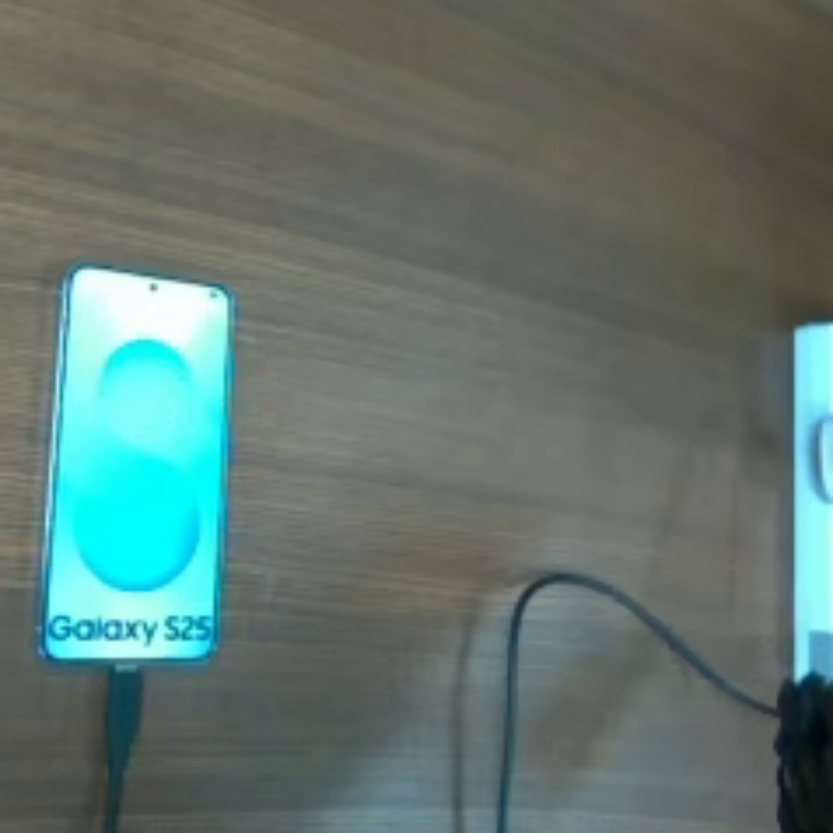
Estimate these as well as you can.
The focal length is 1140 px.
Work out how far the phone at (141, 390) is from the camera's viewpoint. 43 cm
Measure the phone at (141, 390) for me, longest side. 14 cm
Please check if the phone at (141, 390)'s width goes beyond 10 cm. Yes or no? no
